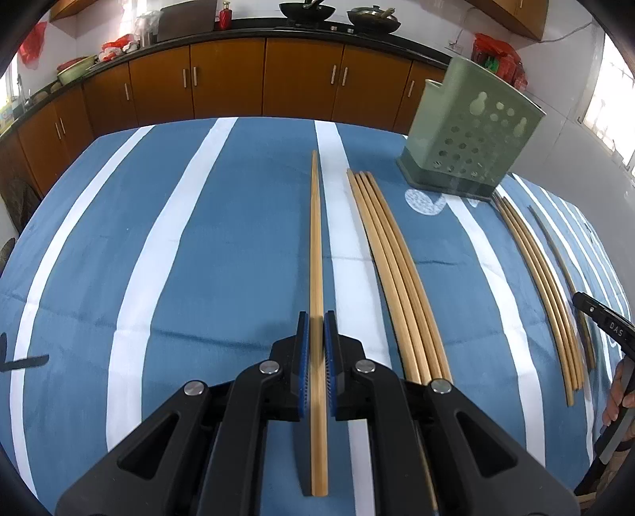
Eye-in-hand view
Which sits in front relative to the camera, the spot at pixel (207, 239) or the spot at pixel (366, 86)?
The spot at pixel (207, 239)
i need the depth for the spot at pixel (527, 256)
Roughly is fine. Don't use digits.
Eight inches
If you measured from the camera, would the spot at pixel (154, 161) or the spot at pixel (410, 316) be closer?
The spot at pixel (410, 316)
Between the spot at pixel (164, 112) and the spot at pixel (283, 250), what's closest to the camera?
The spot at pixel (283, 250)
